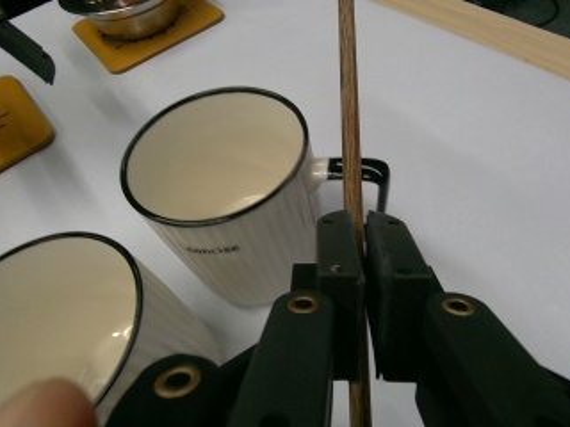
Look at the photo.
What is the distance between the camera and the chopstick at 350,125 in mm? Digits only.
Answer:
111
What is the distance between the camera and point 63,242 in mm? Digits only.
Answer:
169
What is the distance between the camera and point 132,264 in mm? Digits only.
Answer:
155
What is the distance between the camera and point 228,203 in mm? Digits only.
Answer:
268
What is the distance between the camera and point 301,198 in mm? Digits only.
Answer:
179
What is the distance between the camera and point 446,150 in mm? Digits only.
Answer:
279
